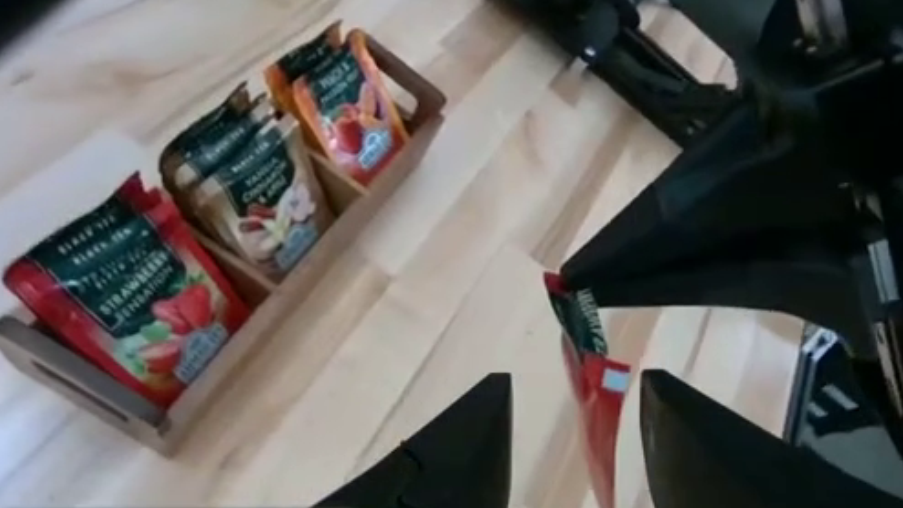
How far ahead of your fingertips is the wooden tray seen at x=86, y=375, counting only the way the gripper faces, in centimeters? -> The wooden tray seen at x=86, y=375 is 10.3 centimeters ahead.
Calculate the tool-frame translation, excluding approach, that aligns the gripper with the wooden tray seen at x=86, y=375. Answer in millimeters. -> It's 178 millimeters left and 49 millimeters down.
